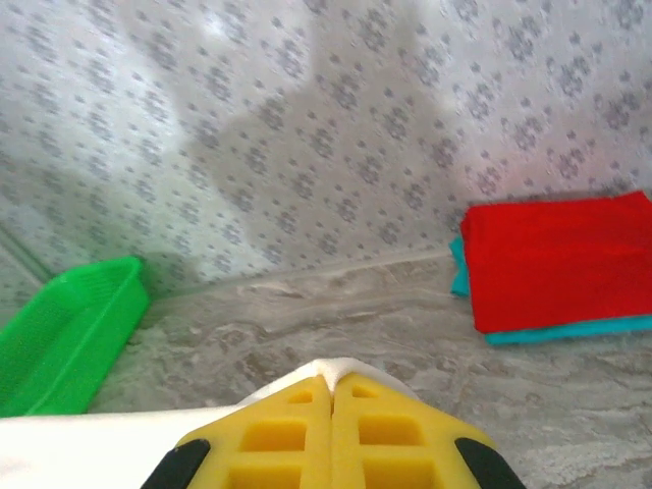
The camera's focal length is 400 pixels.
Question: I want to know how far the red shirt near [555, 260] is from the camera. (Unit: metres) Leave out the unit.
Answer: 0.522

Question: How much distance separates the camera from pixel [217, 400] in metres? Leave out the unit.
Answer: 0.593

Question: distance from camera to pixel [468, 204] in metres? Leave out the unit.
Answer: 0.648

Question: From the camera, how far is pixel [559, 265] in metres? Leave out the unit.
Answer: 0.515

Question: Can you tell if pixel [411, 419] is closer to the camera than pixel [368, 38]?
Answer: yes

